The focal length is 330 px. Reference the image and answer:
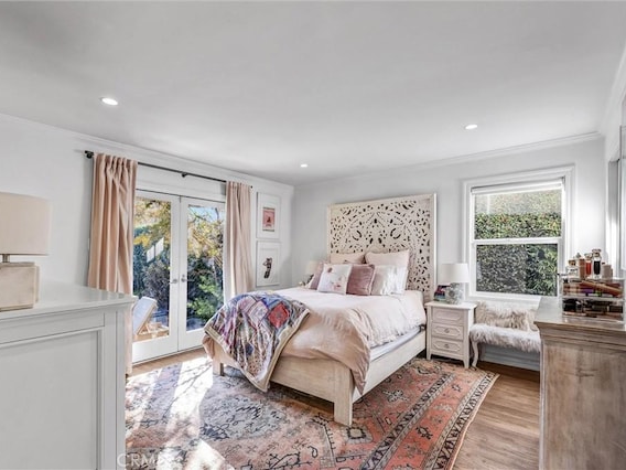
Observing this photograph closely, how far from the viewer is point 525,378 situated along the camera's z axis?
322 centimetres

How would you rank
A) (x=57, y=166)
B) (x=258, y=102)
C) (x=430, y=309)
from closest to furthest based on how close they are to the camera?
(x=258, y=102) → (x=57, y=166) → (x=430, y=309)

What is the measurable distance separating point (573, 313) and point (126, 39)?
8.63 feet

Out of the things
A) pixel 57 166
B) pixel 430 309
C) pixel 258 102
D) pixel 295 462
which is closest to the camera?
pixel 295 462

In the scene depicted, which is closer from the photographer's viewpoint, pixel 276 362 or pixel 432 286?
pixel 276 362

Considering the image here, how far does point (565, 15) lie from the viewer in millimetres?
1570

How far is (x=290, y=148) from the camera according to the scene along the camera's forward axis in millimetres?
3591

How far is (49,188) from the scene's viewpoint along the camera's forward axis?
2.99 m

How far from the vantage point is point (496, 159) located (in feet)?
12.4

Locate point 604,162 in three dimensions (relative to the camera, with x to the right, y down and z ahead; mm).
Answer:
(2742, -679, 3110)

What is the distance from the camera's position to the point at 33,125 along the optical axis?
9.46 feet

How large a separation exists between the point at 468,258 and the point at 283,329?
2483 millimetres

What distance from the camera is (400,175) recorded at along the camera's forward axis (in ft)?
14.9

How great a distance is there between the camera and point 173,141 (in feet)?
11.0

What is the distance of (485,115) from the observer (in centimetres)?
274

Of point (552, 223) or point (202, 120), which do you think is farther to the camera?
point (552, 223)

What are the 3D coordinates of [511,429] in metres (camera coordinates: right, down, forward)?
(1.40, 1.37, 2.32)

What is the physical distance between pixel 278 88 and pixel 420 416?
2610 millimetres

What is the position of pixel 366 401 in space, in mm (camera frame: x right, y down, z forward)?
(442, 1375, 2718)

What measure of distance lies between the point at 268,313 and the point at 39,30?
234 centimetres

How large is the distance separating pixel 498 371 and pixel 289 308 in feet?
7.74

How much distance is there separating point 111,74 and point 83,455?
81.9 inches
